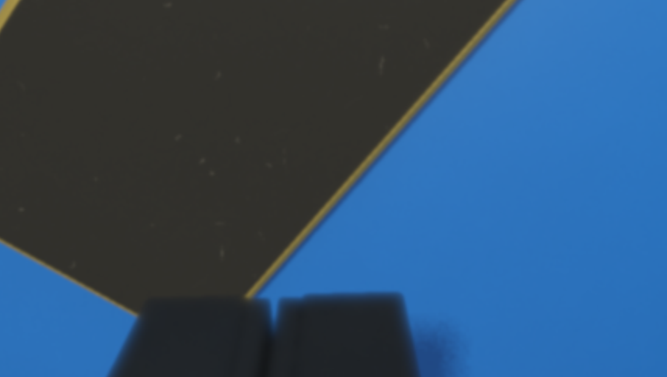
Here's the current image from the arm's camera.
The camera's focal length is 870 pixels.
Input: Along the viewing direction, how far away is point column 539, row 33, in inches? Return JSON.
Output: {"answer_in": 7.2}
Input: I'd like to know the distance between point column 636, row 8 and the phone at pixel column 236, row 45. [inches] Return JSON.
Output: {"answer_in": 3.3}
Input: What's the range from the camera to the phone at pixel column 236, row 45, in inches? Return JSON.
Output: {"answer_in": 7.0}
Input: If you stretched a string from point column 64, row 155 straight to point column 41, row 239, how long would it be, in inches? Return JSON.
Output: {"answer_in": 0.9}
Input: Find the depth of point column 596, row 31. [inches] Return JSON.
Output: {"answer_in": 7.2}
